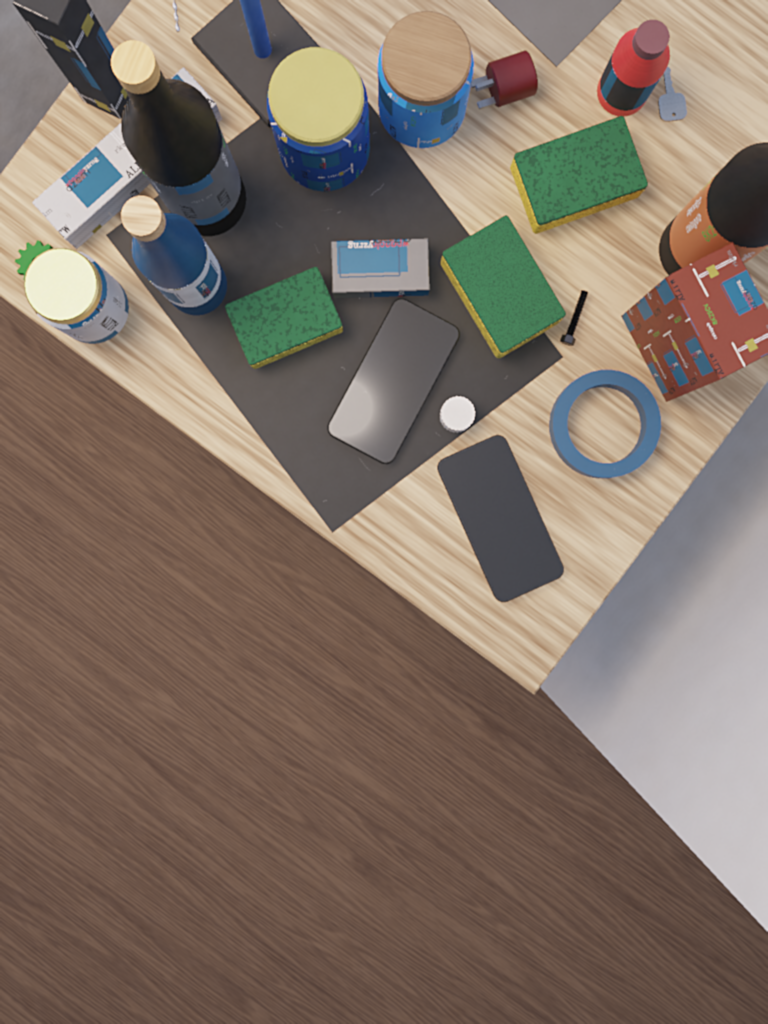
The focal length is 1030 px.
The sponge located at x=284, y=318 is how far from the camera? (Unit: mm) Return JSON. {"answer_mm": 982}
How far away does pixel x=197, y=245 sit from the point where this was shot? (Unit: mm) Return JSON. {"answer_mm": 867}
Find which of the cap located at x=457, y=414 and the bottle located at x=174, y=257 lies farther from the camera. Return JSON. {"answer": "cap"}
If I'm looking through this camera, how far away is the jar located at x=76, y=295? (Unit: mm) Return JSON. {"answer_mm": 908}
